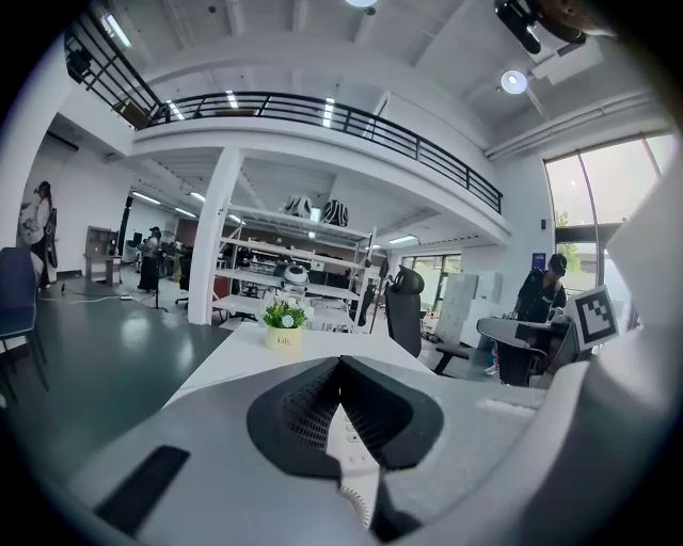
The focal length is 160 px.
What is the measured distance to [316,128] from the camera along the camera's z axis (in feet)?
5.178

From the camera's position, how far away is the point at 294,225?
2215 mm

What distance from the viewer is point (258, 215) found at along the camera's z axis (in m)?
2.042

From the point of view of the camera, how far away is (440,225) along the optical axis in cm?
323.4

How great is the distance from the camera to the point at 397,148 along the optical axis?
6.987ft

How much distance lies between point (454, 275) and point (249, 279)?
14.013 feet

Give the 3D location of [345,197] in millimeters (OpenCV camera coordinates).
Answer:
(127, -1531, 3044)

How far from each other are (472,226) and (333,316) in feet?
9.442

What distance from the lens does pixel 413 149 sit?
2.133 metres

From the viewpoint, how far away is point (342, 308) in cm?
269.0

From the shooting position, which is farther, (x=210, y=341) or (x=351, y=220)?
(x=351, y=220)

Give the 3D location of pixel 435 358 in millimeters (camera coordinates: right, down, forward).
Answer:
(1698, 1491, 2375)

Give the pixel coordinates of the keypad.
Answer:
(350, 437)

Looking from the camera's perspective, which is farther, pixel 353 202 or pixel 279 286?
pixel 353 202

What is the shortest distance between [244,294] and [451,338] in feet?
14.838

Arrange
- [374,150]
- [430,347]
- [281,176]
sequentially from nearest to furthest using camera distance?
[374,150] < [281,176] < [430,347]

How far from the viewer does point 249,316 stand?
270.2cm

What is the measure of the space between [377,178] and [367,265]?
3.733ft
